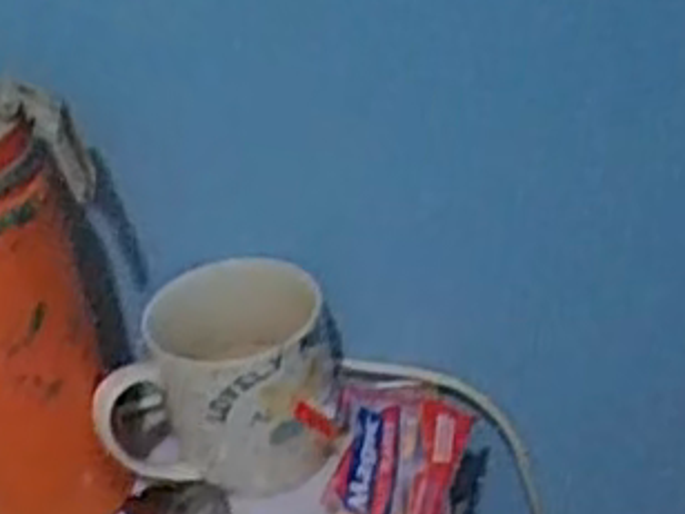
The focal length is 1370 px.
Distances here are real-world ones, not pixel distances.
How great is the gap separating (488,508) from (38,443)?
283mm

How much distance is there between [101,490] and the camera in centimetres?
64.5

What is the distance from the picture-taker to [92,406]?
24.37 inches

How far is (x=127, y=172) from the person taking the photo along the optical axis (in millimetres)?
605

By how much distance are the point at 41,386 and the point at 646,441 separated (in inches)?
13.98

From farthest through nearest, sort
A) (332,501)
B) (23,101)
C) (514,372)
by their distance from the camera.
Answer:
(514,372) → (332,501) → (23,101)

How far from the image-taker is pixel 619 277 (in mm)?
678

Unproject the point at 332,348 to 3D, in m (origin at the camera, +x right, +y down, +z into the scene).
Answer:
(-0.005, 0.047, 0.706)

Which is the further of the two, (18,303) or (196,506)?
(196,506)

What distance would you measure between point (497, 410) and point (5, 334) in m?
0.28

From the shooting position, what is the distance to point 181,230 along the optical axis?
25.04 inches

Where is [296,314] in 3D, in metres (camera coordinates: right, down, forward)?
(-0.022, 0.029, 0.677)

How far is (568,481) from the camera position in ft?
2.60

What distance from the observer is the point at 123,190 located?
2.031ft

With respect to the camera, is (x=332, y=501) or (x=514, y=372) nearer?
(x=332, y=501)

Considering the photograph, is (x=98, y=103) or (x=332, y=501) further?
(x=332, y=501)

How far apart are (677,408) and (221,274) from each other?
279 millimetres

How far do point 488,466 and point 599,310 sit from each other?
12.5 centimetres

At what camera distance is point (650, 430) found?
0.77 metres

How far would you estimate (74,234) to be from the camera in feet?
1.92

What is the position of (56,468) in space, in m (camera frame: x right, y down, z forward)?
(-0.132, 0.098, 0.634)

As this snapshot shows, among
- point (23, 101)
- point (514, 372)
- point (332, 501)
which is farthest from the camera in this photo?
point (514, 372)

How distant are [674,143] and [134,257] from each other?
10.11 inches
